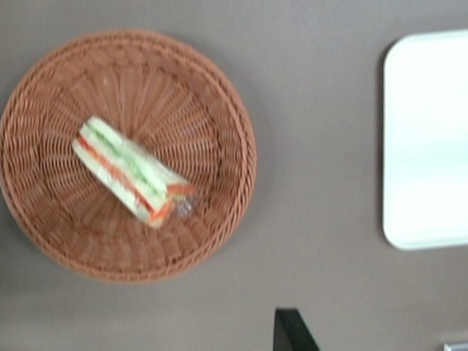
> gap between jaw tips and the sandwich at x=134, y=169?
35.3 centimeters, roughly.
